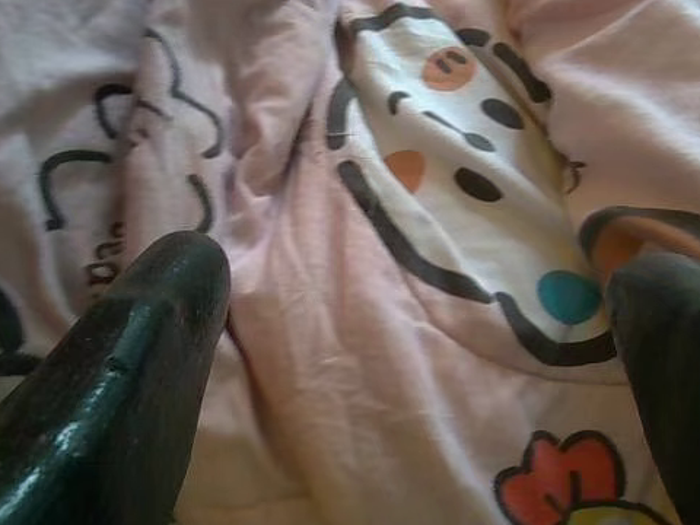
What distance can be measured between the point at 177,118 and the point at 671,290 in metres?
0.207

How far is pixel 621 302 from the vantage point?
9.5 cm

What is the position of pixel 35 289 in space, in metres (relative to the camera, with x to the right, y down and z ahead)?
(-0.119, 0.010, 0.225)

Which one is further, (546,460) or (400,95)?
(400,95)

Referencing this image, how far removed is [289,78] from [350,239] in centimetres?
8.9

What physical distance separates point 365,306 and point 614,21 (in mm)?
169

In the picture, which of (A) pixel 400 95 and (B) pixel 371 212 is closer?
(B) pixel 371 212

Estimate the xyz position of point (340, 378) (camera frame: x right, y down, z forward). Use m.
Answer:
(-0.004, 0.044, 0.223)

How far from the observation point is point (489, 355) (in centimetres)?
23.4

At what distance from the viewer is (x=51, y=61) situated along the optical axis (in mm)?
230

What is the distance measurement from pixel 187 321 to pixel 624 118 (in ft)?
0.681

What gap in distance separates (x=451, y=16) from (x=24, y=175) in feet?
0.778

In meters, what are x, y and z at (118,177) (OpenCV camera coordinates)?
(-0.094, -0.035, 0.241)

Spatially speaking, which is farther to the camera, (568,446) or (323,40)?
(323,40)

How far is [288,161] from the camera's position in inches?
10.22

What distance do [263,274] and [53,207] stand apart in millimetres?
84

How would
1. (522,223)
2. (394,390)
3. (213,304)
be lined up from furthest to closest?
(522,223) > (394,390) > (213,304)

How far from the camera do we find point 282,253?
239 millimetres

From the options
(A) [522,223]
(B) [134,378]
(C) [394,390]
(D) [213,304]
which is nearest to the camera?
(B) [134,378]

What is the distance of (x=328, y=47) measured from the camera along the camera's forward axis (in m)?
0.293

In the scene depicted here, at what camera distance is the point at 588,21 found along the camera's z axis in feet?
0.864

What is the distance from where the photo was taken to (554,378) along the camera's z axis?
234mm

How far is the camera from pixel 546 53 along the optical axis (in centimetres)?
28.1
